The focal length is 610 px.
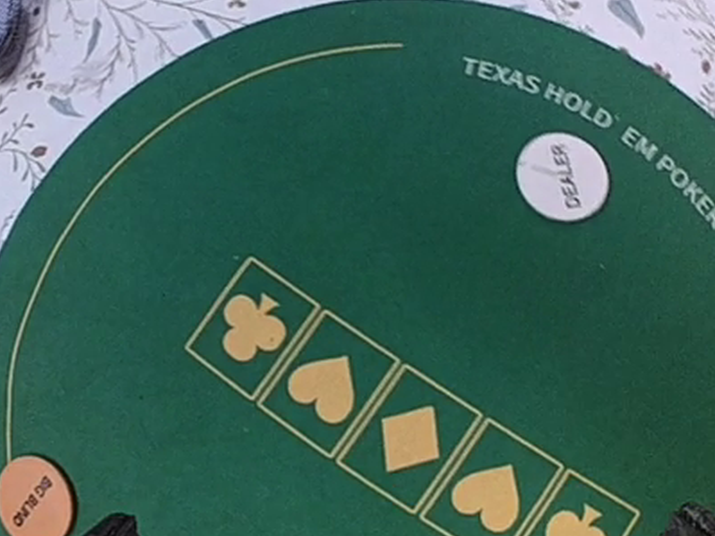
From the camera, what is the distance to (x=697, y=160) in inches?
11.42

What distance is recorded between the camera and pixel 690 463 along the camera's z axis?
0.822ft

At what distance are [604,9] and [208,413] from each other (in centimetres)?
31.4

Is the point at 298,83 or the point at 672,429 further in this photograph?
the point at 298,83

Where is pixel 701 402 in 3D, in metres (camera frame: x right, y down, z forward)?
(0.165, 0.067, 0.257)

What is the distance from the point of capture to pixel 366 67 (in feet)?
1.049

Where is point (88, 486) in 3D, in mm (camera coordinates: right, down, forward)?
(-134, 109, 271)

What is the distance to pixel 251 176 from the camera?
307 mm

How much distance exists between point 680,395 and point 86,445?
290mm

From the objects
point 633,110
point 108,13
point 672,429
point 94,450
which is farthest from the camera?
point 108,13

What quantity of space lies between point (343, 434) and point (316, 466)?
0.064ft

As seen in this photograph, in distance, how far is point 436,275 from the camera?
11.24 inches

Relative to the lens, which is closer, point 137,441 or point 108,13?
point 137,441

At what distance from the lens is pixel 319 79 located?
0.320 m

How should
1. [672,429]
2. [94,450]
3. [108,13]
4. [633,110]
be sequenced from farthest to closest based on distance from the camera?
1. [108,13]
2. [633,110]
3. [94,450]
4. [672,429]

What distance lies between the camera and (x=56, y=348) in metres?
0.291

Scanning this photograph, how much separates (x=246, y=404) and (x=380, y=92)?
0.173 meters

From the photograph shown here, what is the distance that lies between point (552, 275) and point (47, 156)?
0.288 meters

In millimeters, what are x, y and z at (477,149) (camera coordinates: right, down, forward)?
(61, -60, 301)

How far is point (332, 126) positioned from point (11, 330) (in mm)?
207

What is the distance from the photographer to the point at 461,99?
310mm

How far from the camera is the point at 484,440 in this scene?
0.865 feet
